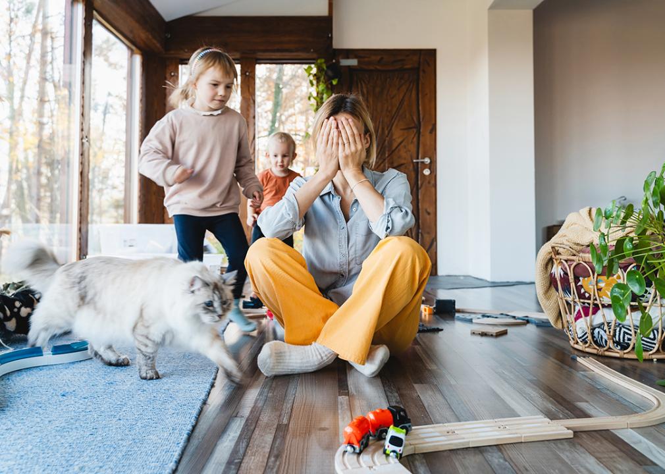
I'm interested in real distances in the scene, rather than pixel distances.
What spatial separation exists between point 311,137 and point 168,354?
33.6 inches

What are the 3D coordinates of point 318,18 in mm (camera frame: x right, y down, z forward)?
(-131, -2024, 4758)

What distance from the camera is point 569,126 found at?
4.60 meters

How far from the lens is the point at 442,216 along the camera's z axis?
4.83 m

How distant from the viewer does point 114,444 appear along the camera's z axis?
931 mm

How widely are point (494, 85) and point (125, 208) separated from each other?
126 inches

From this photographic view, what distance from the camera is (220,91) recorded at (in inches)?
85.7

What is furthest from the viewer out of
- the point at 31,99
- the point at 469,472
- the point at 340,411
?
the point at 31,99

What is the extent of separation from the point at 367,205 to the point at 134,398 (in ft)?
2.59

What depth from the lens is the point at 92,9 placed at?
3459 mm

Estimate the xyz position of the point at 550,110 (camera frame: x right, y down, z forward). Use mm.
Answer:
(1945, -1127, 4586)

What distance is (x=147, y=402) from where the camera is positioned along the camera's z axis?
1166 millimetres

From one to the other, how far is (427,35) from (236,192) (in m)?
3.29

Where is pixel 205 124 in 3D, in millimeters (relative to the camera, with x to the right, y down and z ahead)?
(-558, -494, 2260)

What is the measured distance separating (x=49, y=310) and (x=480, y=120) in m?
3.80

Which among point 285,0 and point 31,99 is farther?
point 285,0

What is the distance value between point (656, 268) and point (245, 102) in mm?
4091

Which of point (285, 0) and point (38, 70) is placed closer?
point (38, 70)

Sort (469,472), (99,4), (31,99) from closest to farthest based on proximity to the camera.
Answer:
(469,472)
(31,99)
(99,4)

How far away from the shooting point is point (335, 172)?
1.57 meters

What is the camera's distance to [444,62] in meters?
4.81

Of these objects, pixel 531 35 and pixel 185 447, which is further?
pixel 531 35

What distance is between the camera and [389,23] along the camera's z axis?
4.82m
